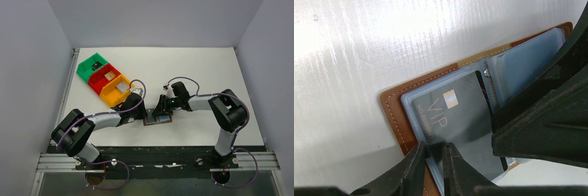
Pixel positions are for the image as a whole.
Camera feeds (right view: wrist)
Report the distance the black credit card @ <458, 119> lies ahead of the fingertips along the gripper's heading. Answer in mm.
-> 19 mm
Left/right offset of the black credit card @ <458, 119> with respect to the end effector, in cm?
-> 1.5 cm right
